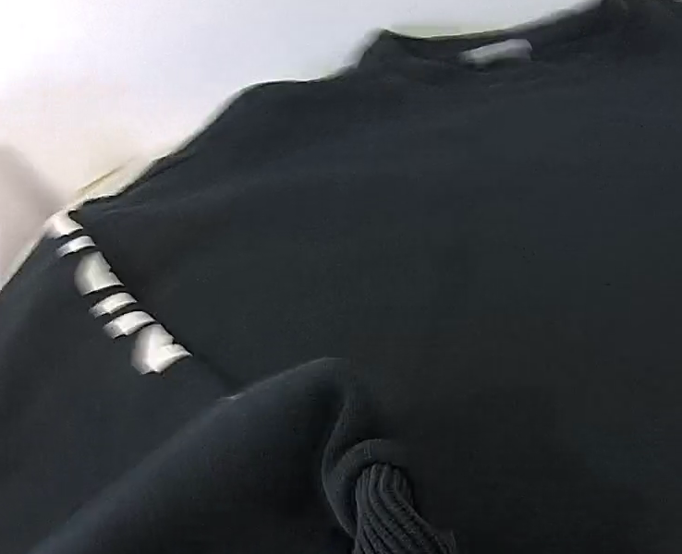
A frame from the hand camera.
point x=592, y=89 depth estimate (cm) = 29
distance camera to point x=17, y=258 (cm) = 56
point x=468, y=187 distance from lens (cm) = 26
